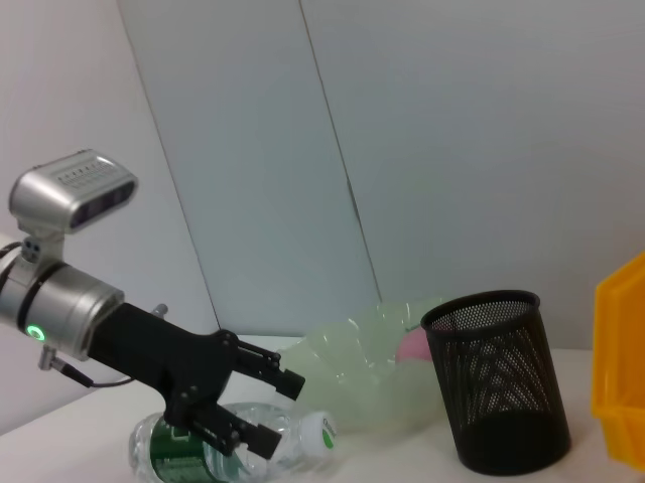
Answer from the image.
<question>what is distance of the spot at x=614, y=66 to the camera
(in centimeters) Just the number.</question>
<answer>47.4</answer>
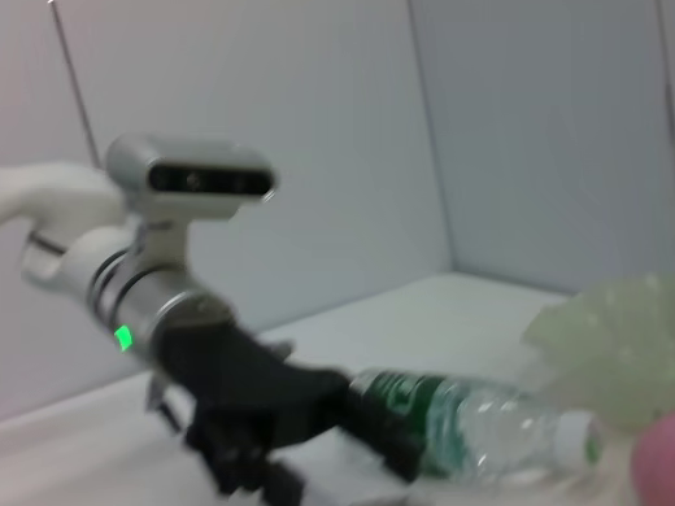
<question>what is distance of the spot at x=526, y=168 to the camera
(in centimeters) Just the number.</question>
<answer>83.4</answer>
